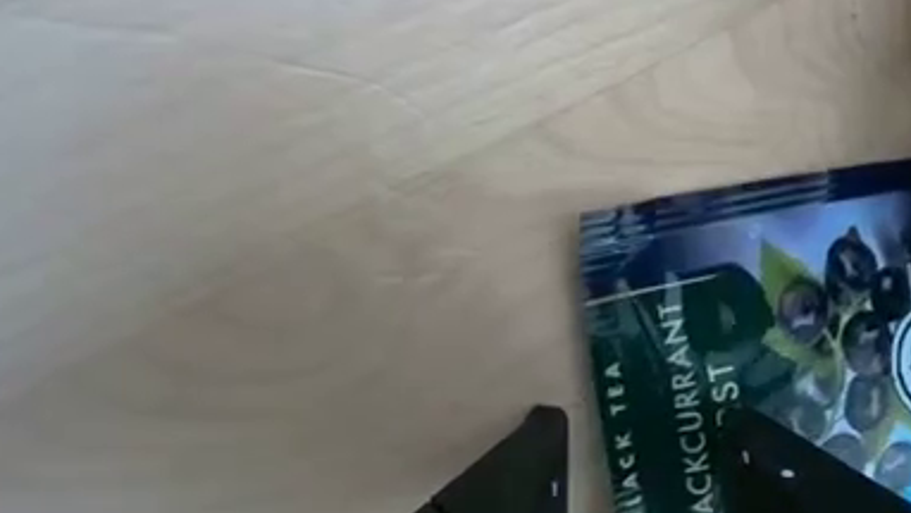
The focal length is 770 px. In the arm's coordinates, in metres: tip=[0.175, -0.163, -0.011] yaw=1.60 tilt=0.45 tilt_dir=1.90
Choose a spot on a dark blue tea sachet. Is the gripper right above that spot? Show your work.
Dark blue tea sachet: at (828, 416)
Where the gripper would land: (619, 438)
Error right in the picture ≈ 0.034 m
Error up in the picture ≈ -0.001 m
Picture right, in the arm's axes = (cos(yaw), sin(yaw)) = (cos(1.60), sin(1.60)) = (-0.029, 1.000)
Picture up, in the arm's axes = (-sin(yaw), cos(yaw)) = (-1.000, -0.029)
Move = error right * picture right + error up * picture up = 0.034 * (-0.029, 1.000) + (-0.001) * (-1.000, -0.029) = (0.000, 0.034) m
Goal = tip + move = (0.175, -0.163) + (0.000, 0.034) = (0.175, -0.129) m
Length of the move = sqrt(0.000^2 + 0.034^2) = 0.034 m
Lined up (within 0.02 m)? 0.034 >= 0.02, so no
